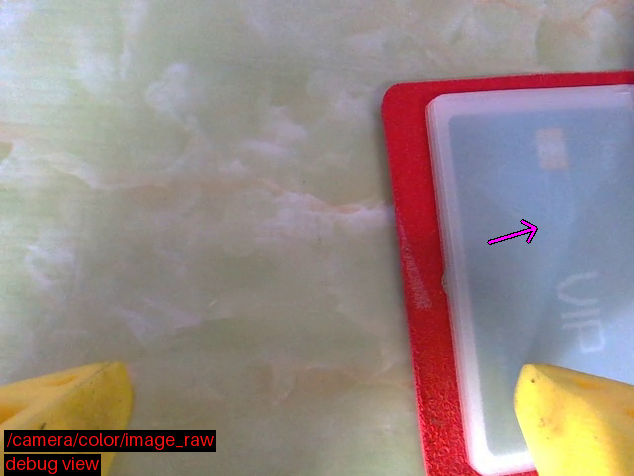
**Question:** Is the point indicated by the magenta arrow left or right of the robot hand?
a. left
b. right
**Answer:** b

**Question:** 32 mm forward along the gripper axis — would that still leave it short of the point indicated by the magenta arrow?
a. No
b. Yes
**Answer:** a

